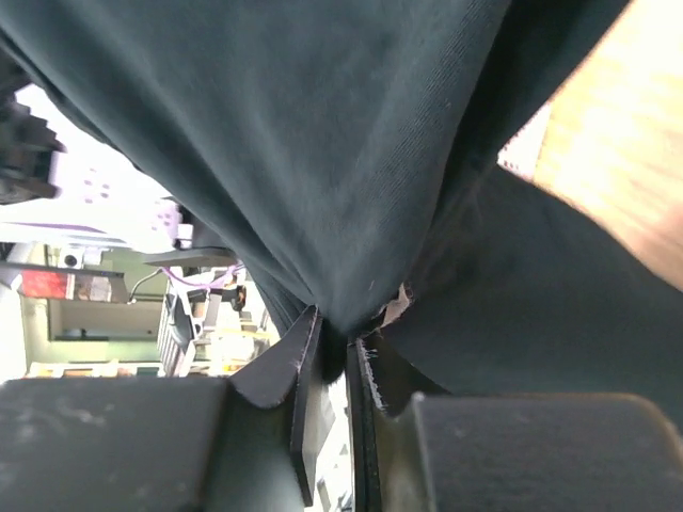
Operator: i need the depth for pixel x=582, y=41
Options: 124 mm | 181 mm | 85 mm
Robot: 124 mm
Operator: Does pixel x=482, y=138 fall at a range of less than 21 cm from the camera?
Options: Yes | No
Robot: Yes
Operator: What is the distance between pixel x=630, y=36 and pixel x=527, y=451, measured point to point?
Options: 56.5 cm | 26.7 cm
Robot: 56.5 cm
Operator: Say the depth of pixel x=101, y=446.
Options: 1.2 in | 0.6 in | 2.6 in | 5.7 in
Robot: 1.2 in
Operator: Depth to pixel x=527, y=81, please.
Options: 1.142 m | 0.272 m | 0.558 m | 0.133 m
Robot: 0.133 m
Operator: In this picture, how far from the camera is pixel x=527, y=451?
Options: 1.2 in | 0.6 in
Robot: 1.2 in
